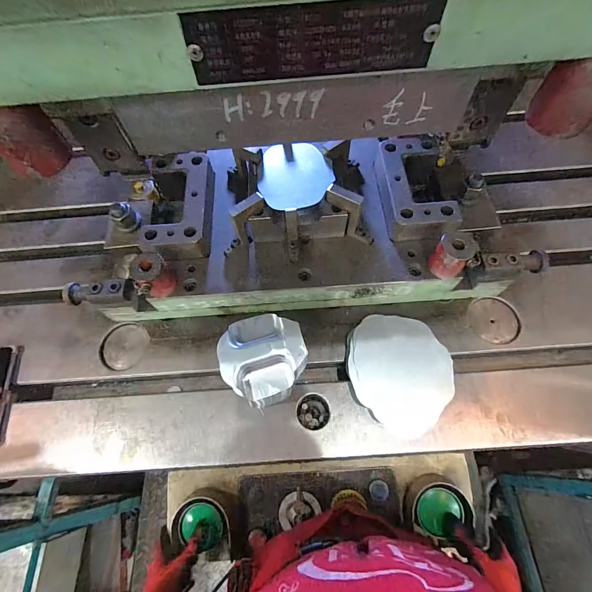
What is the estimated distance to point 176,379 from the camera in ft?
1.941

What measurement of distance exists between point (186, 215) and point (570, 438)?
26.23 inches

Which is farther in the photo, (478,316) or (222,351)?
(478,316)

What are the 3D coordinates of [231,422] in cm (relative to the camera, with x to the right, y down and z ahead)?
(-10.0, 19.5, 50.7)

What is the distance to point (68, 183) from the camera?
0.711 m

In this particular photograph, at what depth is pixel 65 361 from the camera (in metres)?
0.559

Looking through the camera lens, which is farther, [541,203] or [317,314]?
[541,203]

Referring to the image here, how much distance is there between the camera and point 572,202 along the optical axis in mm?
653

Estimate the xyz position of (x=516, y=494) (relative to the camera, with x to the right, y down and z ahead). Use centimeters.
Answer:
(77.3, 69.5, 116.4)

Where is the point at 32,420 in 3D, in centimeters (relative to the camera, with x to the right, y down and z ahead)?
(-42.8, 20.2, 52.6)

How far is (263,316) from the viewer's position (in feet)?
1.556

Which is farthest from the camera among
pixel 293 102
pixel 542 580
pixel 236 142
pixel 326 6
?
pixel 542 580

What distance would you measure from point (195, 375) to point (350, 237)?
36.3cm

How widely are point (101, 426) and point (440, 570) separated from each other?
1.638 feet

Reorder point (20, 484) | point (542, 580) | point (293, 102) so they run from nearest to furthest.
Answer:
point (293, 102), point (542, 580), point (20, 484)

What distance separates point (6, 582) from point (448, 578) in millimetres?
982

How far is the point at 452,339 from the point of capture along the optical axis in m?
0.565

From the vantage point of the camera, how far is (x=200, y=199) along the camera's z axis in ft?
1.727

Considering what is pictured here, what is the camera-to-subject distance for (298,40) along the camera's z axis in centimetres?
19.3

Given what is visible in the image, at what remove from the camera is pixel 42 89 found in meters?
0.209

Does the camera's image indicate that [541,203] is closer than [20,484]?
Yes

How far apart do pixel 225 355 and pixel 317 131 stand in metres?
0.295

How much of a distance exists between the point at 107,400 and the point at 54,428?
0.274 feet
